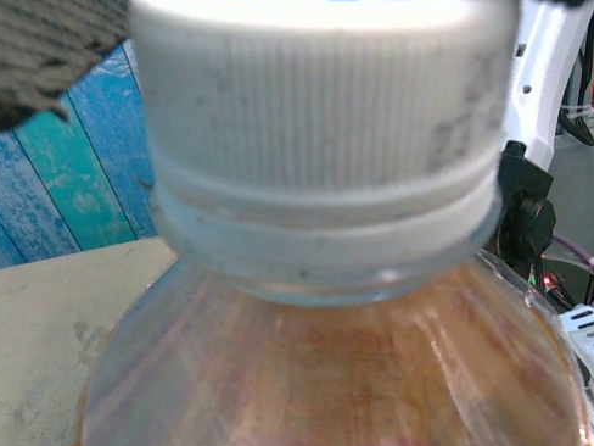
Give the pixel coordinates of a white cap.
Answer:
(324, 85)

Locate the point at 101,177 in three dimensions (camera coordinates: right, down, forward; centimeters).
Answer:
(-25.4, -5.9, 63.7)

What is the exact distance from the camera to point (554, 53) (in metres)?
0.296

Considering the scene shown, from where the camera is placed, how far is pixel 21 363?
1.502 ft

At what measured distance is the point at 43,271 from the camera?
0.597 m

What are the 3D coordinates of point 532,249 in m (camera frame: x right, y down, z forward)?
(0.156, 0.017, 0.304)

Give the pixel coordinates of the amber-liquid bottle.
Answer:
(336, 414)

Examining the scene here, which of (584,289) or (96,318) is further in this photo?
(96,318)

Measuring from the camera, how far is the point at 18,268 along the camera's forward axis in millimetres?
614

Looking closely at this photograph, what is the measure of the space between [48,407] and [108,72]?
1.208ft

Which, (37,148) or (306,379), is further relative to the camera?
(37,148)

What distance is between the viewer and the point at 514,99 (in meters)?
0.301

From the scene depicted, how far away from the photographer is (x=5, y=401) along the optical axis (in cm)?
41.9

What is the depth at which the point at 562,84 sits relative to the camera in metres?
0.307

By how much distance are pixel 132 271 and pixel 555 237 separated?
462 millimetres

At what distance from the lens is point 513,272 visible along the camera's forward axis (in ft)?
1.067

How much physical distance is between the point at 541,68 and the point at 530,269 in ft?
0.442

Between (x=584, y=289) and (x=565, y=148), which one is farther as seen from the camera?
(x=565, y=148)

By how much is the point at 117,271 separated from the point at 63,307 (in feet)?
0.231
